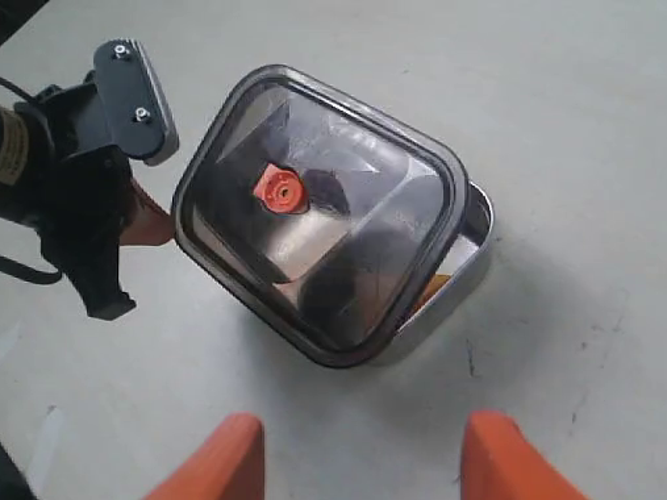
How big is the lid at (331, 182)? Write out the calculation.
Real span ≈ 16.7 cm
Edge pixels: (259, 314), (373, 108)
Apparent span = √((373 - 259)² + (314 - 108)²) = 235 px
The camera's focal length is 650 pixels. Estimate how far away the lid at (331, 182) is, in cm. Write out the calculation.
Depth = focal length × real span / apparent span = 650 × 16.7 / 235 = 46.2 cm
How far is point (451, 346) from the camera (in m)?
0.460
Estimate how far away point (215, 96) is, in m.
0.649
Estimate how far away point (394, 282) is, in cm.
41.7
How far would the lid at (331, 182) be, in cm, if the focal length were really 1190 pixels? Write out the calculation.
Depth = focal length × real span / apparent span = 1190 × 16.7 / 235 = 84.6 cm
